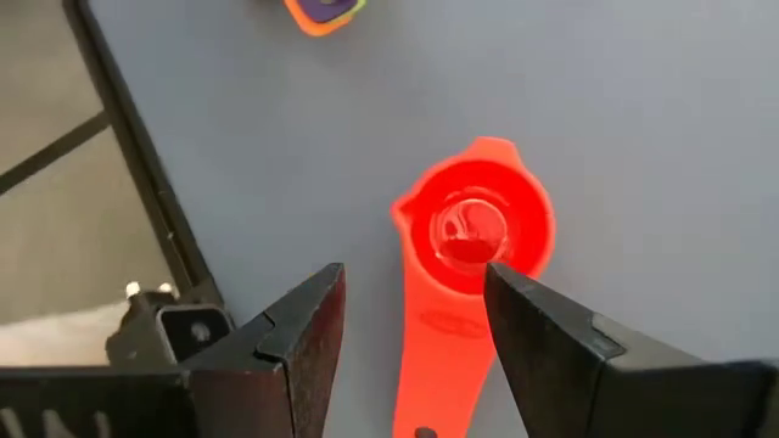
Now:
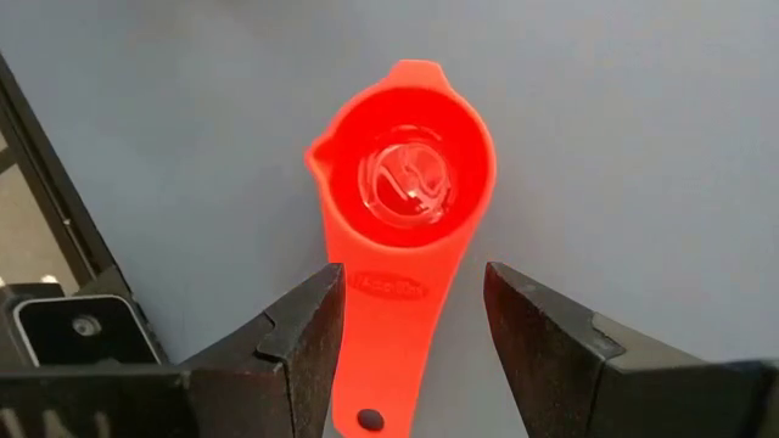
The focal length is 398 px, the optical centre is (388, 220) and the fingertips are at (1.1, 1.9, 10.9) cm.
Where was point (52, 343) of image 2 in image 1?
[176, 345]
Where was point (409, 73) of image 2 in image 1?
[485, 149]
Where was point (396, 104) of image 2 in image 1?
[471, 172]
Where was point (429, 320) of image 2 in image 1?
[486, 357]
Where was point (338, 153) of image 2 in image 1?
[419, 209]
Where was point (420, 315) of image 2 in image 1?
[479, 352]
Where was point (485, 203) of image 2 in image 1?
[544, 262]
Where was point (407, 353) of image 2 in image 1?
[464, 383]
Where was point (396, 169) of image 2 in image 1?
[464, 224]
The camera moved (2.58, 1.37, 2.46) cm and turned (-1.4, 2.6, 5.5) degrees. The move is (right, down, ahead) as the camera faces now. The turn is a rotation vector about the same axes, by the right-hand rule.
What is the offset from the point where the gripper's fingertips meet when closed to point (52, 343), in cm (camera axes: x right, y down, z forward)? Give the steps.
Same point in image 1: (176, 345)
Lens distortion: small
With the camera's turn undone = (176, 345) rotated by (1.4, -2.6, -5.5) degrees = (167, 358)
Parallax in x = 167 − 52 = 115 px
Pixels from centre = 167 − 388 = -221 px
Depth = (focal length × move right − pixels from centre × move ahead) ÷ parallax = (398 × 2.58 − (-221) × 2.46) ÷ 115 = (1026.84 − (-543.66)) ÷ 115 = 1570.5 ÷ 115 = 13.7 cm
Right of the camera = (x − centre x) × depth ÷ focal length = (52 − 388) × 13.7 ÷ 398 = -11.6 cm
Down from the camera = (y − centre y) × depth ÷ focal length = (343 − 220) × 13.7 ÷ 398 = 4.2 cm
From the fingertips = (right, down, depth) − fingertips = (-11.6, 4.2, 13.7) − (1.1, 1.9, 10.9) = (-12.7, 2.3, 2.8) cm
If I closed now, would that point be between the fingertips? no
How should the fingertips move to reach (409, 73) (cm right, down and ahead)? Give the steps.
Same point in image 1: (485, 149)
Lens distortion: small
With the camera's turn undone = (485, 149) rotated by (1.4, -2.6, -5.5) degrees = (459, 132)
Parallax in y = 132 − 73 = 59 px
Pixels from centre = 132 − 220 = -88 px
Depth = (focal length × move down − pixels from centre × move ahead) ÷ parallax = (398 × 1.37 − (-88) × 2.46) ÷ 59 = (545.26 − (-216.48)) ÷ 59 = 761.74 ÷ 59 = 12.9 cm
Right of the camera = (x − centre x) × depth ÷ focal length = (409 − 388) × 12.9 ÷ 398 = 0.7 cm
Down from the camera = (y − centre y) × depth ÷ focal length = (73 − 220) × 12.9 ÷ 398 = -4.8 cm
From the fingertips = (right, down, depth) − fingertips = (0.7, -4.8, 12.9) − (1.1, 1.9, 10.9) = (-0.4, -6.7, 2.0) cm
If I closed now, would that point be between the fingertips? no
